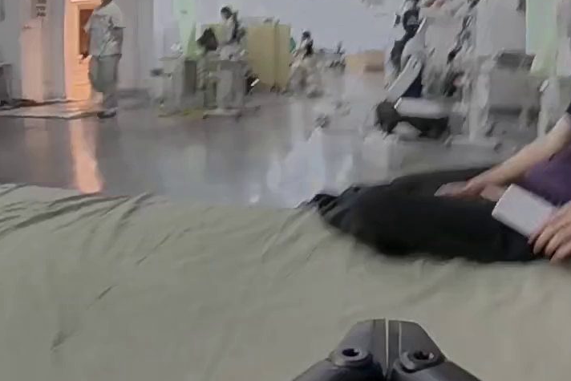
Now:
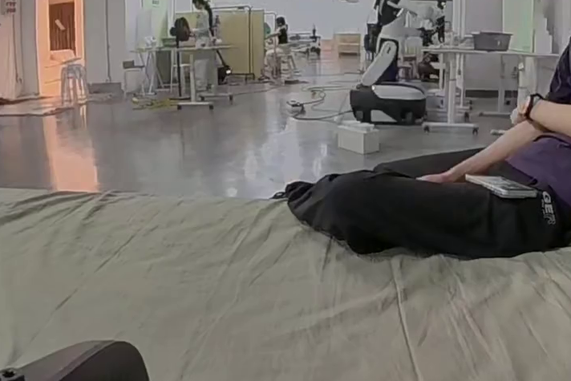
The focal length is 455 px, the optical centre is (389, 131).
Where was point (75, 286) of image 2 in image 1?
[115, 279]
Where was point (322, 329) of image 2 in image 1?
[347, 323]
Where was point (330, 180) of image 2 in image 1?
[354, 191]
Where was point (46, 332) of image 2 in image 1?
[87, 318]
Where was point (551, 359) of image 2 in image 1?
[556, 357]
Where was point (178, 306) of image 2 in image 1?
[213, 299]
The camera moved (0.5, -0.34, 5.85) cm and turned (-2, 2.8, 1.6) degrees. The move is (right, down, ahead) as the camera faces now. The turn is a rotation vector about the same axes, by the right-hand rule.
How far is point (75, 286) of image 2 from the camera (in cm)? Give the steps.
Match in image 1: (115, 279)
Lens distortion: too large to triangulate
Depth by eye ≈ 56.2 cm
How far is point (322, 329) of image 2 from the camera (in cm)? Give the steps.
Match in image 1: (347, 323)
Lens distortion: too large to triangulate
Depth by eye ≈ 52.9 cm
